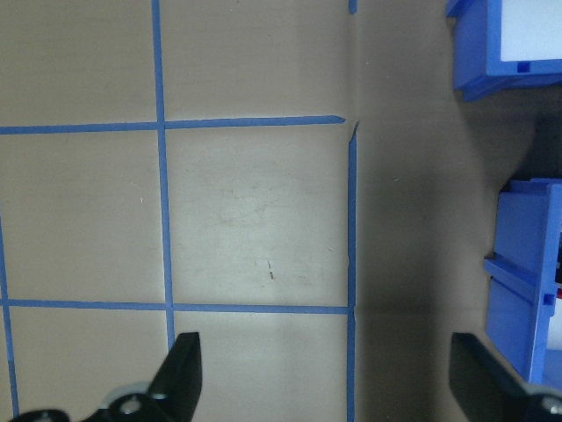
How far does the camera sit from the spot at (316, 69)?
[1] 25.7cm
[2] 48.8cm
2

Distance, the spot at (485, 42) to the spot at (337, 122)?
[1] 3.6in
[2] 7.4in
2

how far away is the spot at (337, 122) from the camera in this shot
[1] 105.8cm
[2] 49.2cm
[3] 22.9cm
2

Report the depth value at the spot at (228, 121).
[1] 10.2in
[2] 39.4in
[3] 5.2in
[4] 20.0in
4

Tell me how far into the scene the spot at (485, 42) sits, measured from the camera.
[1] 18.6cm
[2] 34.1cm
2

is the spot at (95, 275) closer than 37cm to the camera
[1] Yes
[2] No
2

